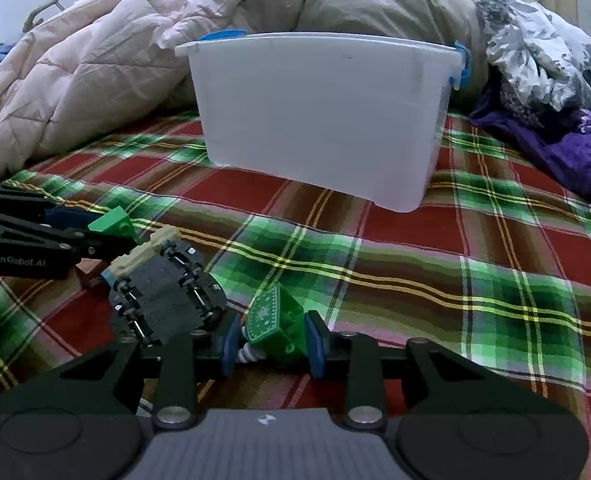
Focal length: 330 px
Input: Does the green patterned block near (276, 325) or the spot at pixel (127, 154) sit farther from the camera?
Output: the spot at pixel (127, 154)
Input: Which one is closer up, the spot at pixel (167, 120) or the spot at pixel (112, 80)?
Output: the spot at pixel (112, 80)
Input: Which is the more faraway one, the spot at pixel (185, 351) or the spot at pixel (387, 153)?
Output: the spot at pixel (387, 153)
